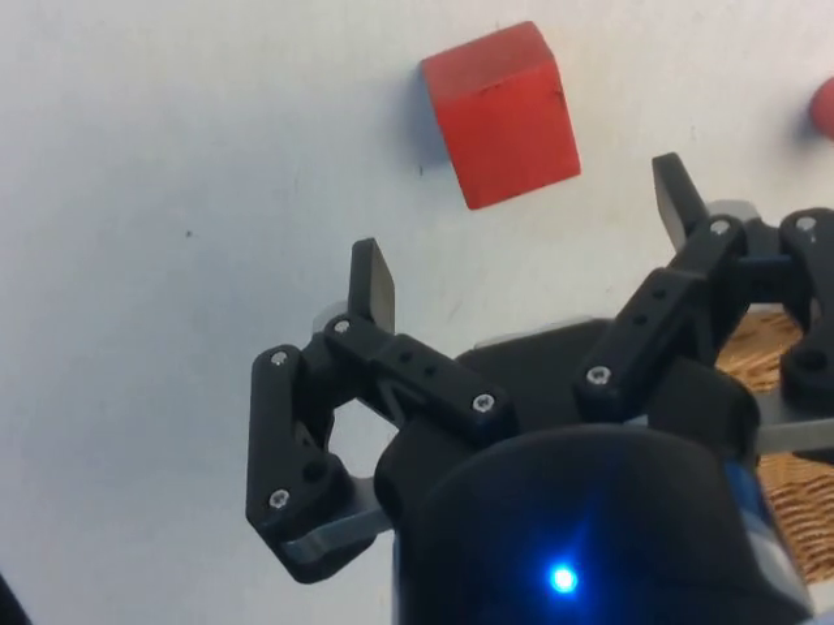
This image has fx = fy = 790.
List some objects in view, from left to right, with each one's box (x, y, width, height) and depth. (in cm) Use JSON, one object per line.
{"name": "red cube", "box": [422, 22, 159, 188], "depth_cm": 29.1}
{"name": "wicker basket", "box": [719, 314, 115, 269], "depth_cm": 50.2}

